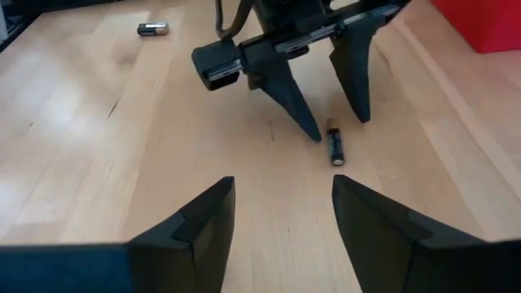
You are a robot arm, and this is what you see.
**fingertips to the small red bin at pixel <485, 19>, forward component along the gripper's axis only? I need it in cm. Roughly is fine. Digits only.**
17

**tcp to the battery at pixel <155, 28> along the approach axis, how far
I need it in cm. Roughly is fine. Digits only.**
30

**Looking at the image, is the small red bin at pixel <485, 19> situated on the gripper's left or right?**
right

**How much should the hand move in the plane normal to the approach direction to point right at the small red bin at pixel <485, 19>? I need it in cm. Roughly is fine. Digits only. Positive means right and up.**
(20, 8)

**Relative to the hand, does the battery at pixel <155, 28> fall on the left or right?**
left

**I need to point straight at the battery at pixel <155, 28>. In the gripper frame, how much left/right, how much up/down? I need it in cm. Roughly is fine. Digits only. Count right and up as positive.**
(-16, 8)

